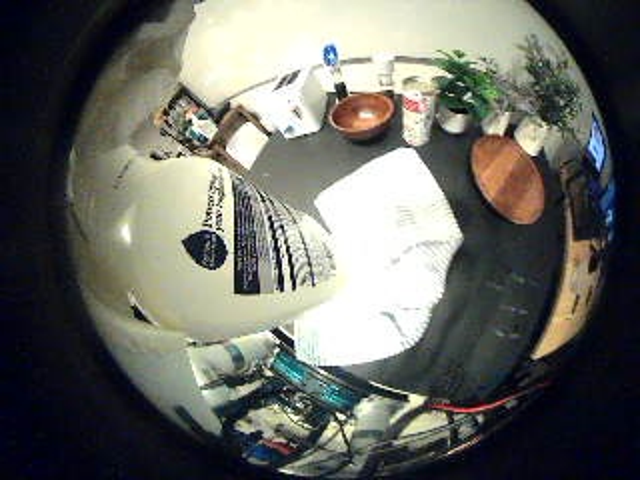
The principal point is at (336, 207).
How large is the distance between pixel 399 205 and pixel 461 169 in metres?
0.208

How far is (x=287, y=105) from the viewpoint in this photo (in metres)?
0.419

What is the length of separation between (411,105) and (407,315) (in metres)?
0.423

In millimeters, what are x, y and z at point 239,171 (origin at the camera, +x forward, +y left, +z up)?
(1191, 925, 286)

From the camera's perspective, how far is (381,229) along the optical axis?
32.2cm

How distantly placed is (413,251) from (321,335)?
0.272 meters

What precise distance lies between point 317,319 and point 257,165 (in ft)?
1.991

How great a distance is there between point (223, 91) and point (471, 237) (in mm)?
1828

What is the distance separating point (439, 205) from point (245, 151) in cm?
114.5

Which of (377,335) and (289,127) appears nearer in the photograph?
(377,335)

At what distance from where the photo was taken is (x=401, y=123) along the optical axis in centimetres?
43.7

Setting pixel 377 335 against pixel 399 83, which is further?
pixel 399 83

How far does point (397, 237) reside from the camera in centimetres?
29.9

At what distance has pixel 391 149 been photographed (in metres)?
0.410

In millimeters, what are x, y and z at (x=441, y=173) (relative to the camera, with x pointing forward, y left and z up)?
(342, -262, 76)

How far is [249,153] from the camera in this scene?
3.101 feet

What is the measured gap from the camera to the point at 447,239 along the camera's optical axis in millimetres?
245

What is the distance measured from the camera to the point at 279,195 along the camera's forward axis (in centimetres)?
47.9

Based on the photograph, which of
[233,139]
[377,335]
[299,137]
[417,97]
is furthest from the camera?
[233,139]

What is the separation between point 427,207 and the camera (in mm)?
313

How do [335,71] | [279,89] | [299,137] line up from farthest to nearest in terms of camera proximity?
[299,137], [279,89], [335,71]

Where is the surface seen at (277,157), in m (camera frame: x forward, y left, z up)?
(0.560, 0.254, 0.181)

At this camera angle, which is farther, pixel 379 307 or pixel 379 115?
pixel 379 115
